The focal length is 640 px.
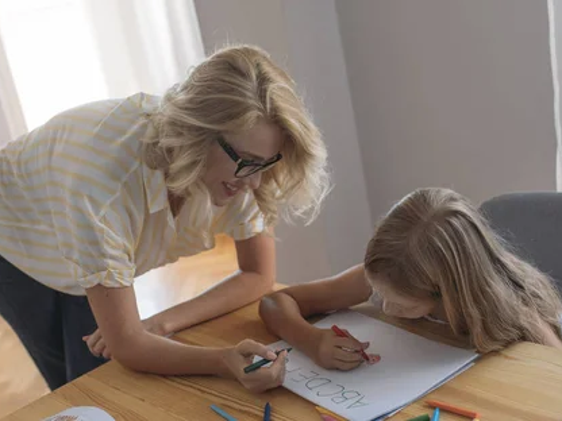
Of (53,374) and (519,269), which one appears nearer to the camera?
(519,269)

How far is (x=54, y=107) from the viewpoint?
4.50 metres

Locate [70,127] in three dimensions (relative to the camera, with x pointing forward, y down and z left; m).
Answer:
(1.22, -0.15, 0.39)

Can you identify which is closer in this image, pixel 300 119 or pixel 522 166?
pixel 300 119

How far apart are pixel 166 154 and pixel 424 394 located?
0.58 metres

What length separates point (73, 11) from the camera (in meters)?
3.94

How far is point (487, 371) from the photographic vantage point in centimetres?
90

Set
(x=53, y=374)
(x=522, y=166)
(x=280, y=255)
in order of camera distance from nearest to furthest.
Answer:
1. (x=53, y=374)
2. (x=522, y=166)
3. (x=280, y=255)

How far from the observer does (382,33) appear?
218 cm

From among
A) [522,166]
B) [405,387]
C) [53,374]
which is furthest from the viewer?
[522,166]

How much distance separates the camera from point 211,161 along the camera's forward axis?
111cm

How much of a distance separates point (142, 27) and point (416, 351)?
101 inches

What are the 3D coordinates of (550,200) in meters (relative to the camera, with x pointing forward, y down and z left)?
(1.24, -0.02, -0.53)

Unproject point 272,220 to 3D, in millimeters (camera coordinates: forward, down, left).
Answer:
(1319, 21, 18)

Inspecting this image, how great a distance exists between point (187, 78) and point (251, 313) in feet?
1.54

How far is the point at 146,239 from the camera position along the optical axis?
1241 millimetres

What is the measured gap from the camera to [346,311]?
1206mm

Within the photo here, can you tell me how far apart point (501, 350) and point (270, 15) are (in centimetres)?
158

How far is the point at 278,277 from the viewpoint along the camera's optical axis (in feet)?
8.60

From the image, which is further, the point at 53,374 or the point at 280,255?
the point at 280,255

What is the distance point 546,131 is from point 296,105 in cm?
107

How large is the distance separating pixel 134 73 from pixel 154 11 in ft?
1.37

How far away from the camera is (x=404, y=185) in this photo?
232 cm
